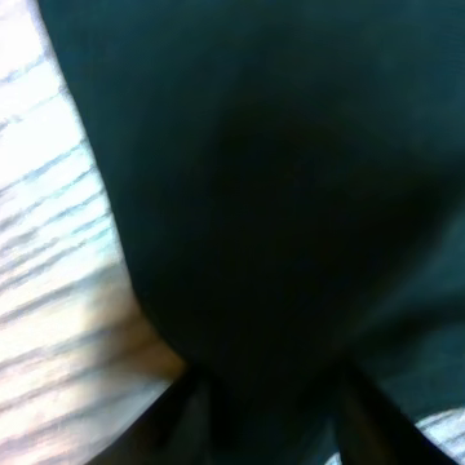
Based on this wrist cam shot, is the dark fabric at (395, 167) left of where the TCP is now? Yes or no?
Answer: No
